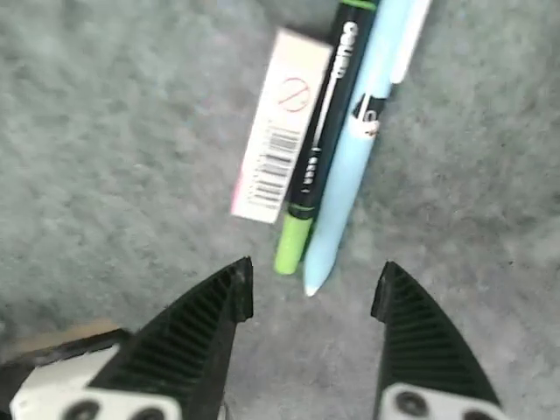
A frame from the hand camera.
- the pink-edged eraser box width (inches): 0.6
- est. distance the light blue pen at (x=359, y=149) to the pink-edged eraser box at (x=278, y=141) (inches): 1.1
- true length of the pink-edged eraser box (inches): 2.3
